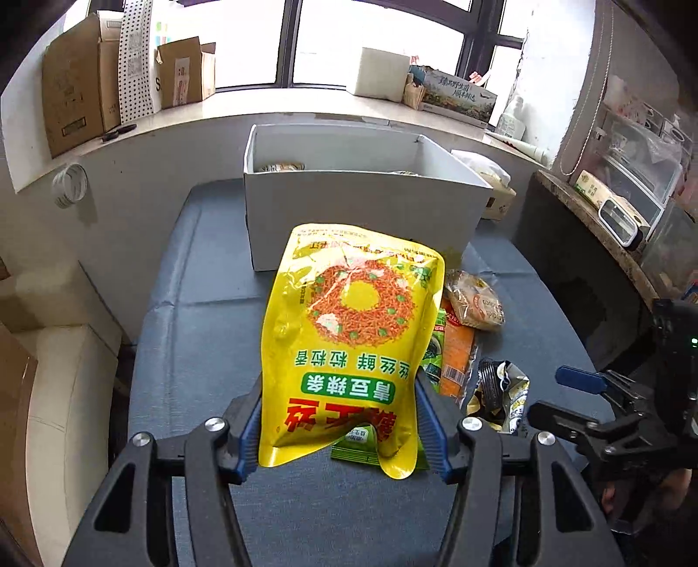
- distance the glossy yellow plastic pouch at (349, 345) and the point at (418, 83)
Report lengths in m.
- They're about 0.87m apart.
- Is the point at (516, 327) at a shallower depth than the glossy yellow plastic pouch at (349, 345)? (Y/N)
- N
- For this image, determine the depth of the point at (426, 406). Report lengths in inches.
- Depth: 3in.
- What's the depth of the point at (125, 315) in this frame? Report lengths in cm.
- 62cm, roughly.
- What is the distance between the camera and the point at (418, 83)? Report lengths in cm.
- Close to 59cm.
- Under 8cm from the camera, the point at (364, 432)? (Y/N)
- N
